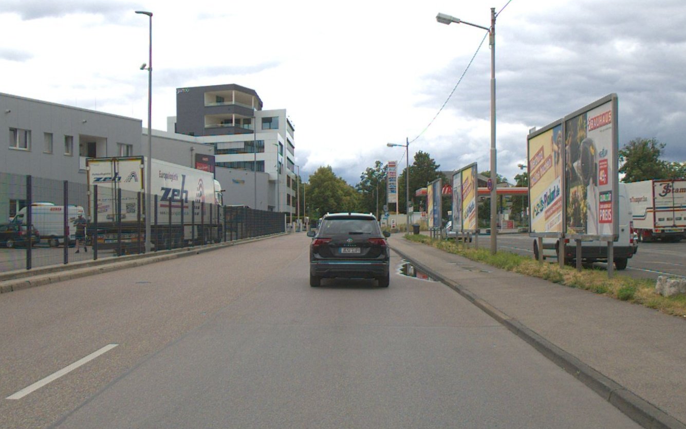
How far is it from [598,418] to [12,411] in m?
4.66

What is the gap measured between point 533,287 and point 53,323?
9.41m

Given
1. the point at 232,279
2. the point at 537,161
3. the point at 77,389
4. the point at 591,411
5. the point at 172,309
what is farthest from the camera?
the point at 537,161

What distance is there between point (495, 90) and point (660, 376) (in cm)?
2242

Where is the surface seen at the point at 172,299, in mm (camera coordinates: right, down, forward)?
(-3232, 1519, 15605)

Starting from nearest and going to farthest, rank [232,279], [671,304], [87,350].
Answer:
[87,350], [671,304], [232,279]

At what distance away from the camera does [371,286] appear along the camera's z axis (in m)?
18.7

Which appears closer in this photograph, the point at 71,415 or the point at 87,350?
the point at 71,415

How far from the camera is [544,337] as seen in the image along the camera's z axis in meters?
10.3

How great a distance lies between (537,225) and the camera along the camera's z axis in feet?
76.2

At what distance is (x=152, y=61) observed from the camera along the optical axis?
108 feet

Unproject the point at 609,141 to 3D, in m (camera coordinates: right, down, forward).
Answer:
(5.37, -1.41, 16.91)

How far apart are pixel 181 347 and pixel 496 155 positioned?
68.8 feet

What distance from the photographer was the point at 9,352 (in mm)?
9336

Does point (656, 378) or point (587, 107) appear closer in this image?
point (656, 378)

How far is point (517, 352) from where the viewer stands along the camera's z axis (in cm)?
977

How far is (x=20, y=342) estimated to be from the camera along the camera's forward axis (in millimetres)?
10052

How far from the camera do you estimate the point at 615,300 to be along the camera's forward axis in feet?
45.1

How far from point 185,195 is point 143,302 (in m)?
28.0

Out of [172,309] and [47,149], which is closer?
[172,309]

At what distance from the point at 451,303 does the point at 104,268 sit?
1207 cm

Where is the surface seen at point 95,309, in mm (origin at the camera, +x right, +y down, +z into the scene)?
(-4088, 1497, 13606)

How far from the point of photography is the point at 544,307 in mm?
13372
